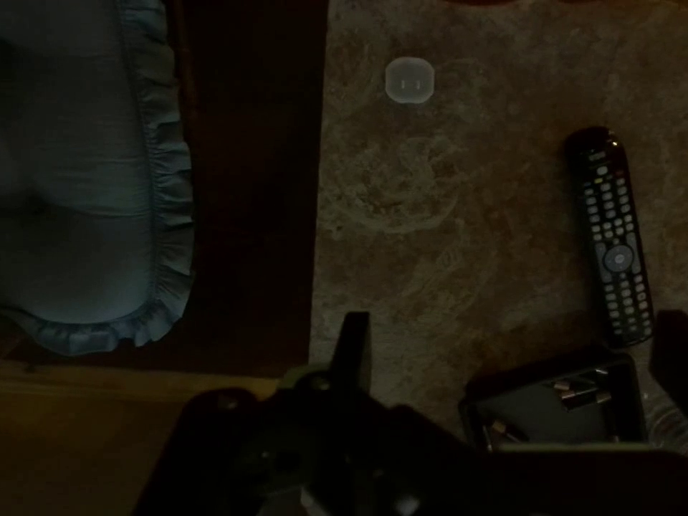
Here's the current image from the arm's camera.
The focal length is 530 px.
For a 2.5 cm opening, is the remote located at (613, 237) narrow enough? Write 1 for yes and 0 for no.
0
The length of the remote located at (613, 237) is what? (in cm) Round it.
20 cm
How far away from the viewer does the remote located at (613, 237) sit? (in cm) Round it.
45 cm
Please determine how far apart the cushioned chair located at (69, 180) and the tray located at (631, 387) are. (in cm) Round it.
62 cm
